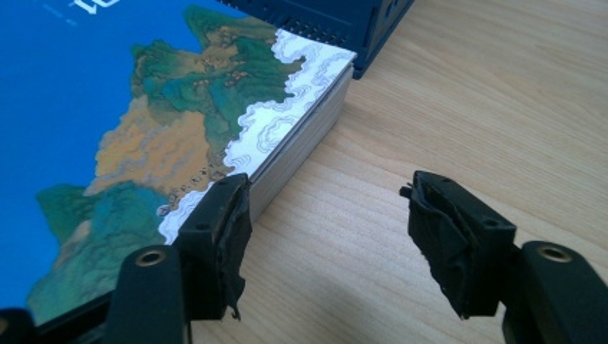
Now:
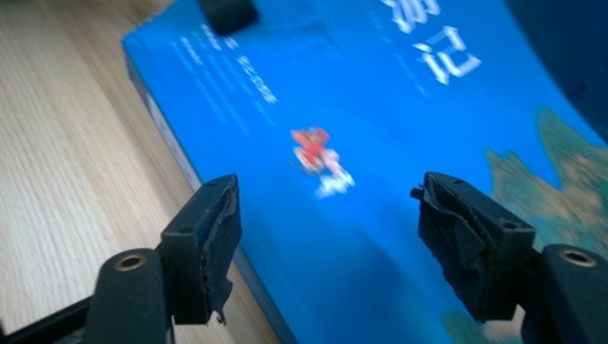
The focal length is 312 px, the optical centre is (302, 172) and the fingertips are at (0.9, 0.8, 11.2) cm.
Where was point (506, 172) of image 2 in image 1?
[148, 55]
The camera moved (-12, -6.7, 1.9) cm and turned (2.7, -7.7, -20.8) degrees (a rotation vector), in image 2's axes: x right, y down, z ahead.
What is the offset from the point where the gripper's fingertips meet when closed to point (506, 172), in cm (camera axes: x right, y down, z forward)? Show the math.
In image 1: (148, 55)
Lens distortion: small
With the camera's turn undone = (148, 55) rotated by (-2.7, 7.7, 20.8) degrees = (243, 39)
Parallax in x = 243 - 506 = -263 px
Pixels from centre = 243 - 302 = -59 px
Depth = (focal length * move right - pixels from centre * move ahead) / parallax = (312 * (-12) - (-59) * 1.9) / (-263) = (-3744 - (-112.1)) / (-263) = -3631.9 / (-263) = 13.8 cm
Right of the camera = (x - centre x) * depth / focal length = (506 - 302) * 13.8 / 312 = 9.0 cm
Down from the camera = (y - centre y) * depth / focal length = (172 - 172) * 13.8 / 312 = 0.0 cm
From the fingertips = (right, down, depth) - fingertips = (9.0, 0.0, 13.8) - (0.9, 0.8, 11.2) = (8.1, -0.8, 2.6) cm
Between the fingers? no
